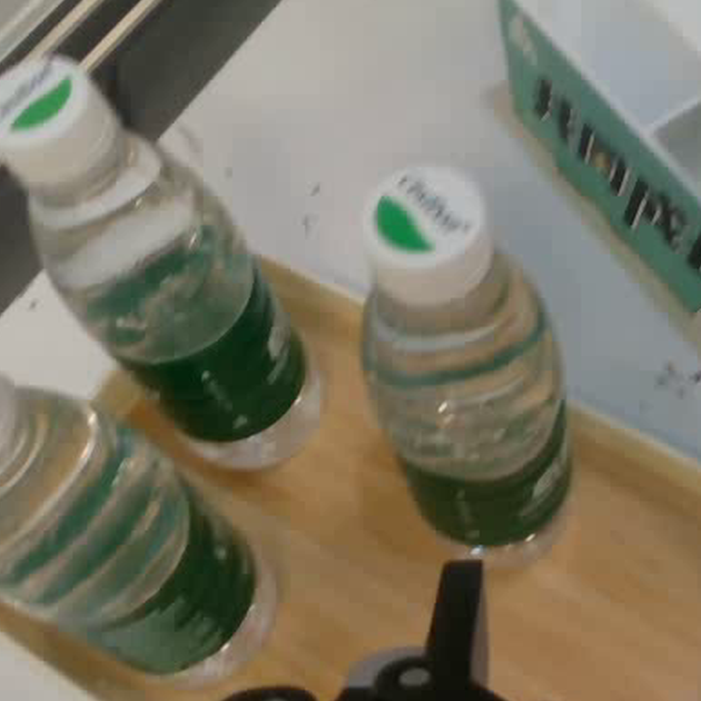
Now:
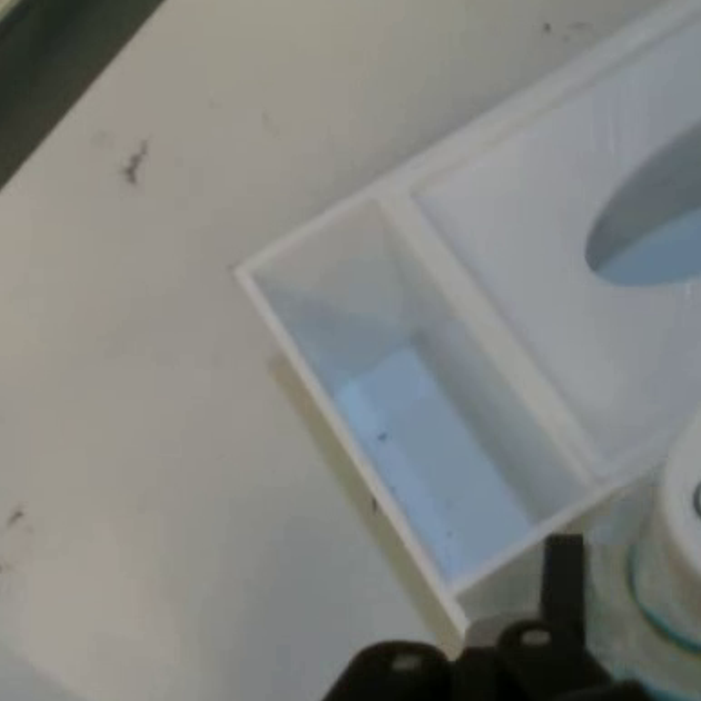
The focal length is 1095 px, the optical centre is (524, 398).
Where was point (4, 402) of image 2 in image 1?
[299, 126]
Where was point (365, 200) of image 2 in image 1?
out of view
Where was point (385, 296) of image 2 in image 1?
[570, 29]
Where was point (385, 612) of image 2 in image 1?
[571, 233]
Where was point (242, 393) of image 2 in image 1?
[463, 115]
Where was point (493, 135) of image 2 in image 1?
out of view
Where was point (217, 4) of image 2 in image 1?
out of view
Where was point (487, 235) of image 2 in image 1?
out of view
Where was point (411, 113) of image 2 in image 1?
out of view
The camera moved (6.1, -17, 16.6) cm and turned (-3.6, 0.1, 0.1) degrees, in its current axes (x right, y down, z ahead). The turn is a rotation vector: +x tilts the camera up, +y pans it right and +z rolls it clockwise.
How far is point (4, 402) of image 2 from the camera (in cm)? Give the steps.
Match in image 1: (299, 126)
Lens distortion: small
With the camera's turn undone = (299, 126) rotated by (3.6, -0.1, -0.1) degrees = (292, 52)
Shift in y = 52 - 402 = -350 px
Pixels from centre = 52 - 398 = -346 px
Depth = (focal length * move down - pixels from centre * move ahead) / shift = (1095 * (-17) - (-346) * 16.6) / (-350) = (-18615 - (-5743.6)) / (-350) = -12871.4 / (-350) = 36.8 cm
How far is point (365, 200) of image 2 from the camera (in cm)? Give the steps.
Match in image 1: out of view, so can't triangulate
Depth by eye ~ 28.7 cm
